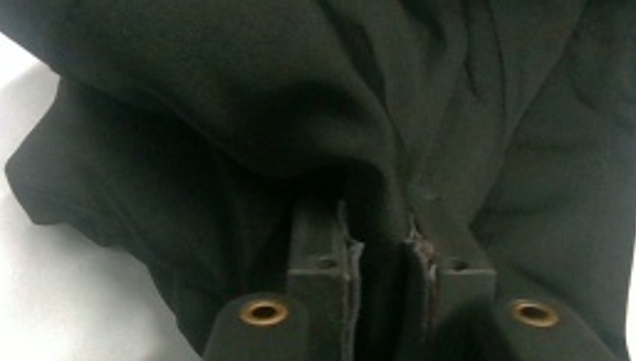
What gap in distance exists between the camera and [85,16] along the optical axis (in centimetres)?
8.9

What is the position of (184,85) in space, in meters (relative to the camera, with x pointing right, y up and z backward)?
(-0.023, 0.017, -0.095)

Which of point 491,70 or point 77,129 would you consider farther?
point 491,70

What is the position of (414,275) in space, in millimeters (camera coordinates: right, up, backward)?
(15, -15, -82)

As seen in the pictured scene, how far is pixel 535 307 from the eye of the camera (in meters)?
0.07

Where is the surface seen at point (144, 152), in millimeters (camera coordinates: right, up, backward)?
(-35, 6, -108)

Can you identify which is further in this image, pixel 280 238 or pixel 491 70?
pixel 491 70

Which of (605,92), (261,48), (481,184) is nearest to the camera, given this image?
(261,48)

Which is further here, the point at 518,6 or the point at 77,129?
the point at 518,6

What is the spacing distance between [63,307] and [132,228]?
0.03m

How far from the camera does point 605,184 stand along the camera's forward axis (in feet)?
0.54

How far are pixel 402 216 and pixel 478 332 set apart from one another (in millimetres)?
26

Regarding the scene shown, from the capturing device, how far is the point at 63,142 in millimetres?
104

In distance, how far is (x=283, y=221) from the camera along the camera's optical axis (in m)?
0.10

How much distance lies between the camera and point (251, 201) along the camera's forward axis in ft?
0.34

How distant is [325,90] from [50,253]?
0.07 metres

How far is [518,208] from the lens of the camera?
0.16 m

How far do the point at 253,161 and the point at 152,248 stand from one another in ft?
0.08

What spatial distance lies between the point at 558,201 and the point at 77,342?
0.446 ft

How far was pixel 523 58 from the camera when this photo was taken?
184 millimetres

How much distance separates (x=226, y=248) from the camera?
3.97 inches

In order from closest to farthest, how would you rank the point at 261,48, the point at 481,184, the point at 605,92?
the point at 261,48
the point at 481,184
the point at 605,92

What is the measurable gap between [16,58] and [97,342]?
8.5 centimetres
